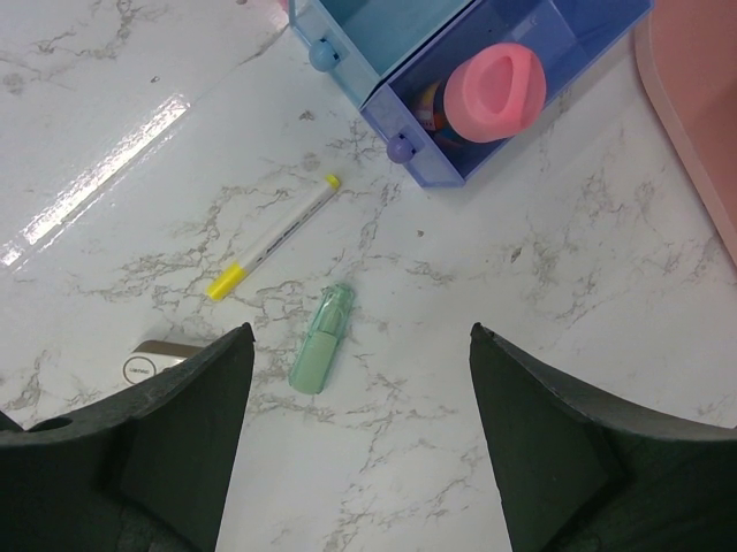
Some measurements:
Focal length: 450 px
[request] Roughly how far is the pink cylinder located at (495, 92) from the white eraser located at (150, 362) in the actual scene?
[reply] Approx. 0.265 meters
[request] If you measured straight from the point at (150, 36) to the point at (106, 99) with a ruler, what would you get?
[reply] Approx. 0.051 meters
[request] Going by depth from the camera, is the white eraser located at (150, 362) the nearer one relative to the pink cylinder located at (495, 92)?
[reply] No
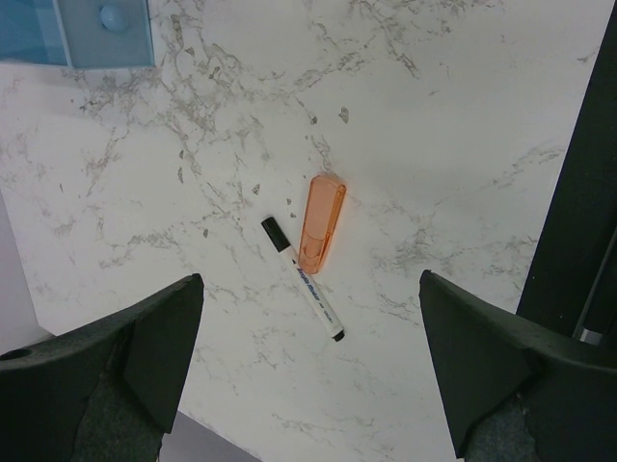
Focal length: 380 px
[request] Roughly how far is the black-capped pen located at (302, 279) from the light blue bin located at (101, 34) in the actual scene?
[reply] Approx. 0.253 meters
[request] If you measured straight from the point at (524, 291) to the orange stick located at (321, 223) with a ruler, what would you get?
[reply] Approx. 0.148 meters
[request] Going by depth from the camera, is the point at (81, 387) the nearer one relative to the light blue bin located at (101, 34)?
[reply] Yes
